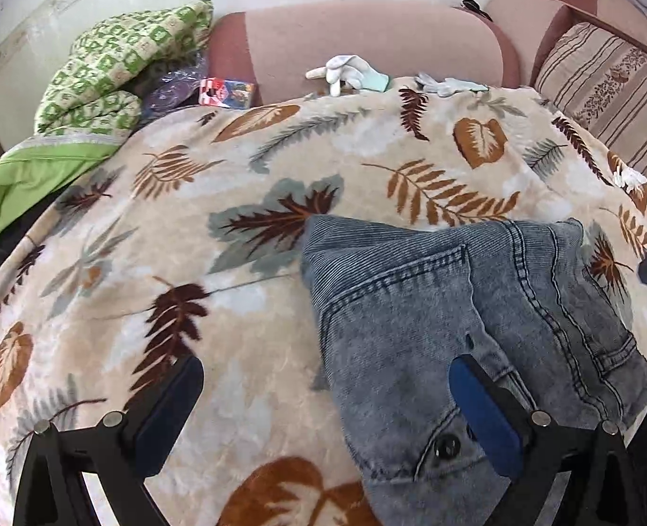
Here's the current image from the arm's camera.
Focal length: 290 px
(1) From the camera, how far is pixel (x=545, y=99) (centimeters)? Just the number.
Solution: 49
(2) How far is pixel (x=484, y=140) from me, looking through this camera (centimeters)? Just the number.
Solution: 37
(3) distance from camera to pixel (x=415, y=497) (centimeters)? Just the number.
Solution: 10
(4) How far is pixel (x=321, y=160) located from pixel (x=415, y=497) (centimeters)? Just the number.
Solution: 34
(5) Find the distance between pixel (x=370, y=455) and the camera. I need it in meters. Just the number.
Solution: 0.12
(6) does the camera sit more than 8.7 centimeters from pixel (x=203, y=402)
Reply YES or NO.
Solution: YES.
